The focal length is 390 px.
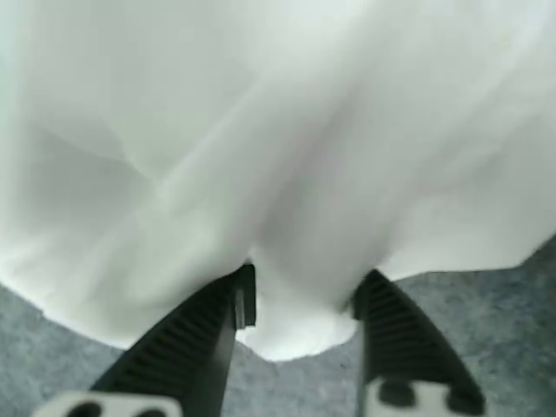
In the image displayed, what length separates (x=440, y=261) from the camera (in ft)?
0.466

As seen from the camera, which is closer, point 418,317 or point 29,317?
point 418,317

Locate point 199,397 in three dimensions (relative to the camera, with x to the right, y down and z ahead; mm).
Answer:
(-18, 45, 94)

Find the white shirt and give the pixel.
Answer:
[287, 174]

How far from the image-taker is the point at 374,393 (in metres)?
0.084

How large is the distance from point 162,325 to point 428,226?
9.6cm

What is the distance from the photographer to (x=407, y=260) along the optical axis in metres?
0.143

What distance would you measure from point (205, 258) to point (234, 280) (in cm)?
1.3

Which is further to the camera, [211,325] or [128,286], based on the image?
[128,286]

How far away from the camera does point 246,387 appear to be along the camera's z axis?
0.150 meters

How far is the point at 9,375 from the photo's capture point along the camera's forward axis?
14.6 cm

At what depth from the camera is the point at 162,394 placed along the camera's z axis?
0.090 meters

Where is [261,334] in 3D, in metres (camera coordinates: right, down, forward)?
(-0.006, 0.048, 0.151)

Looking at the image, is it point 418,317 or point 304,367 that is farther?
point 304,367

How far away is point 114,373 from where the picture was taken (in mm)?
93

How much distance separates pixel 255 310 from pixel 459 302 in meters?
0.071

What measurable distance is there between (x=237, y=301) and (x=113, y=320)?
0.049 metres

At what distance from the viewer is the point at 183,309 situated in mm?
118
